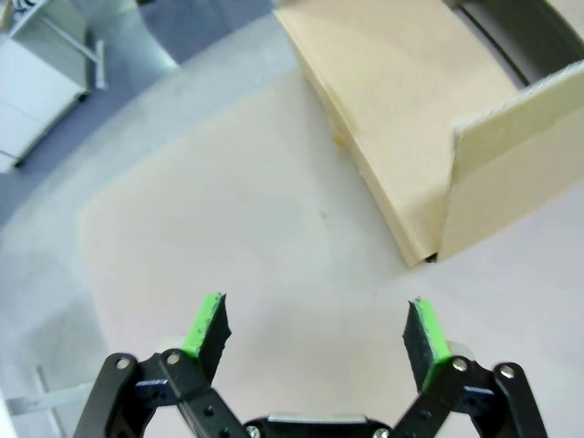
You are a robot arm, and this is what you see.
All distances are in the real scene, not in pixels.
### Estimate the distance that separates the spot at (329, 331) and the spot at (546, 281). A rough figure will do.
Roughly 0.22 meters in a straight line.

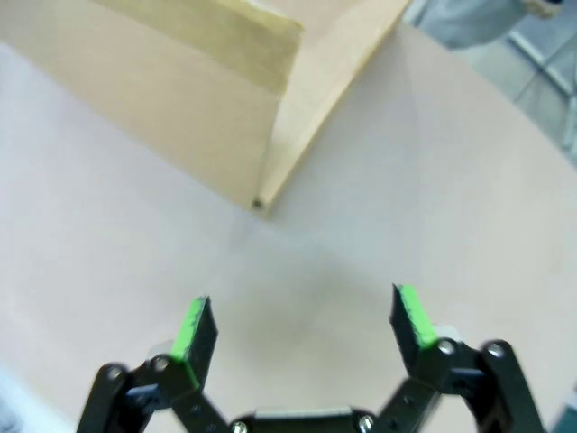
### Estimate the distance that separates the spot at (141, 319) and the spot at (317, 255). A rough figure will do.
Roughly 0.18 meters in a straight line.

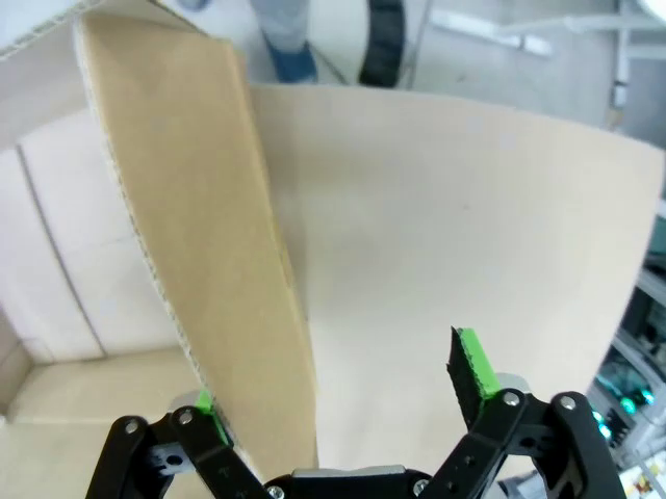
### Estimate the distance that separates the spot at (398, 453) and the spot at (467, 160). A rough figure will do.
Roughly 0.39 meters in a straight line.

